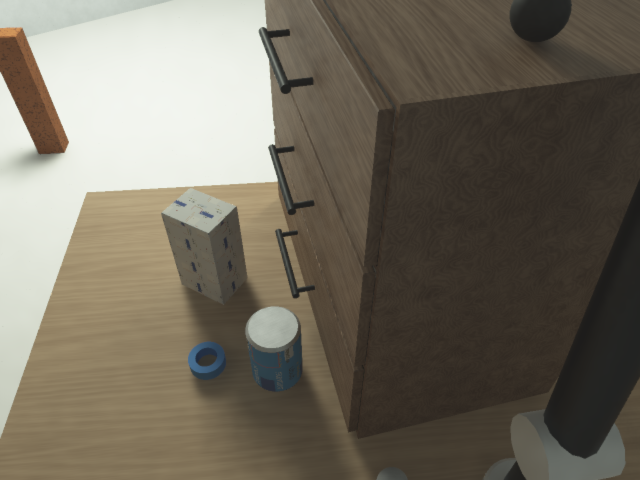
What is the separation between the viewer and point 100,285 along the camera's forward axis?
2.875 ft

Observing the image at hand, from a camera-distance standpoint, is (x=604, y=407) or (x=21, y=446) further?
(x=21, y=446)

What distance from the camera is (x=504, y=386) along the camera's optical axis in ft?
2.251

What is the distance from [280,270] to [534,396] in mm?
444

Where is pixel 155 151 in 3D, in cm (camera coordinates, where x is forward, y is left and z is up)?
(244.7, 78.1, 42.0)

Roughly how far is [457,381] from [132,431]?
0.436 metres

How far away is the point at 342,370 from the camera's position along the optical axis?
0.650 metres

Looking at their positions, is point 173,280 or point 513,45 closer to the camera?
point 513,45

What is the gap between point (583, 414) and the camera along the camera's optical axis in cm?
43.7

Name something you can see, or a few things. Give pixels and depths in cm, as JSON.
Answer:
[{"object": "box", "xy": [206, 244], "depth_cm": 75.1}]

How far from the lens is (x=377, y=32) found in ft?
1.345

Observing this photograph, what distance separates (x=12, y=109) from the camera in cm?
270.8

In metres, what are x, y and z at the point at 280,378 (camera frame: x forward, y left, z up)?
(0.709, 0.054, -0.191)

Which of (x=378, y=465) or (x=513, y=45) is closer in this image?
(x=513, y=45)

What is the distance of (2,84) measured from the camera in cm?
289.3

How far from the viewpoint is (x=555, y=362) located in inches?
26.46

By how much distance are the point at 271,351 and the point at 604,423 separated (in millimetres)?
378

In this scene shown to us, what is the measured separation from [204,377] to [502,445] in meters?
0.421
